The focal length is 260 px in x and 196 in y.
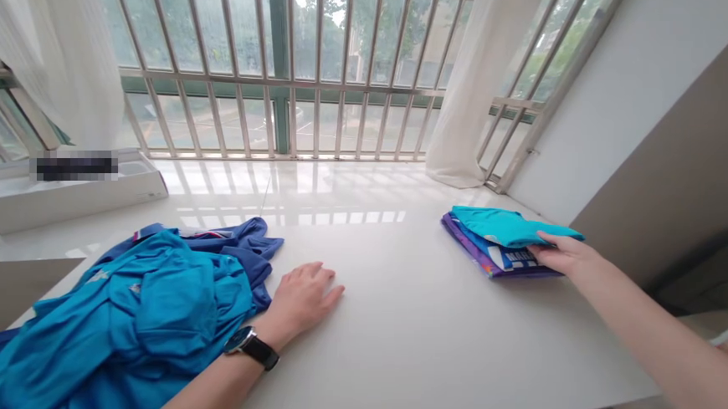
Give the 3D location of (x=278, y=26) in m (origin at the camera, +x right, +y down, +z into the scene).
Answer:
(-0.302, -0.824, 0.827)

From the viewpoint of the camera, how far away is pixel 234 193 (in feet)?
4.393

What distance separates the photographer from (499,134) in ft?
3.413

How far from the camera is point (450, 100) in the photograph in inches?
39.21

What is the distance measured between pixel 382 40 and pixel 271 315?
114.6cm

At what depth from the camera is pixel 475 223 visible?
23.07 inches

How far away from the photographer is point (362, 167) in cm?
124.7

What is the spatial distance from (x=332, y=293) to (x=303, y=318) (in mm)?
69

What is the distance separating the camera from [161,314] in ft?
1.078

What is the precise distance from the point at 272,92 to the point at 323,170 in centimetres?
49.1

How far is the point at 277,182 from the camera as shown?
51.28 inches

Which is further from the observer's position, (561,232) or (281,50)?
(281,50)

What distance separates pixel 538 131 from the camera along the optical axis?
2.839 feet

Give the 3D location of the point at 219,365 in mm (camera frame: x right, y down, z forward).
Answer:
(-162, 236, 304)

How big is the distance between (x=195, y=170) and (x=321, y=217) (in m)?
0.709

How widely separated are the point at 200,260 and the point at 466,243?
51.2 cm

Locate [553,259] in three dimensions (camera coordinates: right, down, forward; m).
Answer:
(0.306, 0.115, 0.443)

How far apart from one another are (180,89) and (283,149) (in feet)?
1.568

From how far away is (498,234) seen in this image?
51.0 centimetres
